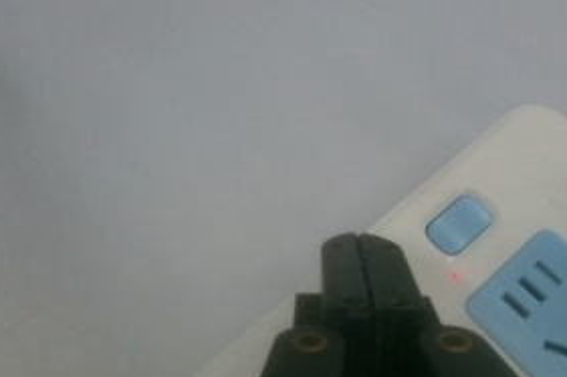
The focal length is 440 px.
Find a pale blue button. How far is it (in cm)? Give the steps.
Location: (463, 220)
Edge pixels: (444, 209), (471, 239)
Size in the image = sqrt((471 - 444)**2 + (239 - 209)**2) = 40 px
Real size ~ 1.1 cm
Depth = focal length * real size / size in the image = 440 * 1.1 / 40 = 12.1 cm
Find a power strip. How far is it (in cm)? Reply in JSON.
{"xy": [563, 261], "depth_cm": 11.5}
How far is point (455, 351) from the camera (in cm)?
6.9
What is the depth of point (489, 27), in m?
0.178
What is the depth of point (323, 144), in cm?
16.1
